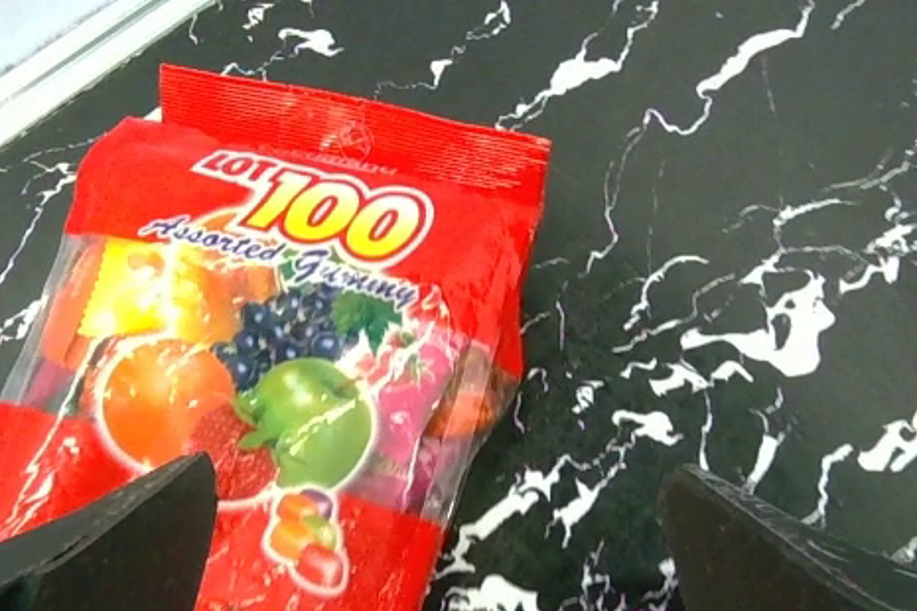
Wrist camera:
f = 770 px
<question>Compared with the jaws, is the red bag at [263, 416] on the left or the right?</question>
<answer>left</answer>
<question>What's the approach distance from the fingertips to the red bag, in mm?</question>
<answer>about 43 millimetres</answer>
